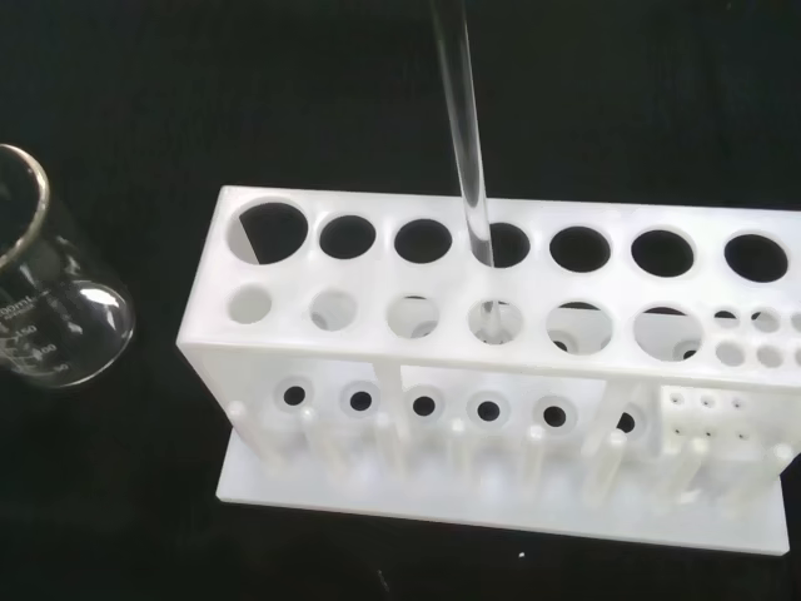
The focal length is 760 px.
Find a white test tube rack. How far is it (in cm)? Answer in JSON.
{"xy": [357, 420], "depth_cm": 33.6}
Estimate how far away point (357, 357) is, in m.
0.260
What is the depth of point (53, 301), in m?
0.312
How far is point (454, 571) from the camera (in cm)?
30.6
